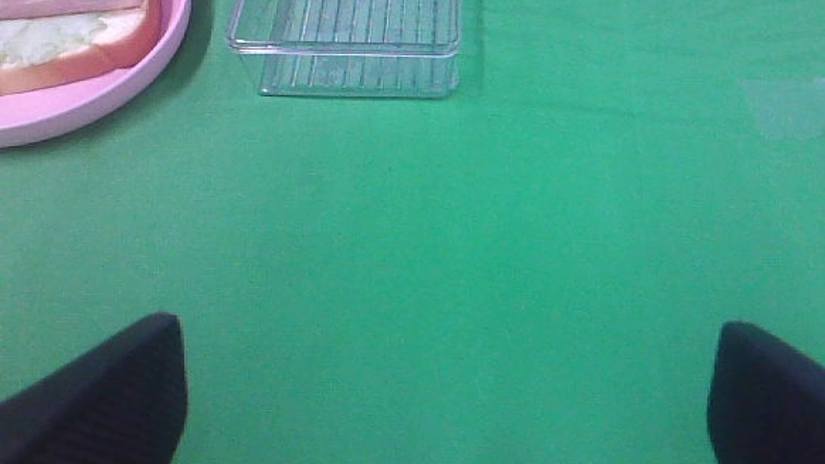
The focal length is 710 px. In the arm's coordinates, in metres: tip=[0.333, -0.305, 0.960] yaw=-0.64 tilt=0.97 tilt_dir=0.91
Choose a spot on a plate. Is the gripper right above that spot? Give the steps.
Plate: pixel (38, 114)
Where the gripper would land: below the image
Gap right in the image ≈ -0.228 m
Gap up in the image ≈ 0.229 m
Image right, in the arm's axes = (cos(yaw), sin(yaw)) = (cos(-0.64), sin(-0.64)) = (0.802, -0.597)
Image up, in the arm's axes = (-sin(yaw), cos(yaw)) = (0.597, 0.802)
Move = gap right × image right + gap up × image up = -0.228 × (0.802, -0.597) + 0.229 × (0.597, 0.802) = (-0.046, 0.320) m
New position = tip + move = (0.333, -0.305) + (-0.046, 0.320) = (0.287, 0.015) m
Distance to move = √((-0.046)² + 0.320²) = 0.323 m
Lined up (within 0.02 m)? 0.323 ≥ 0.02, so no
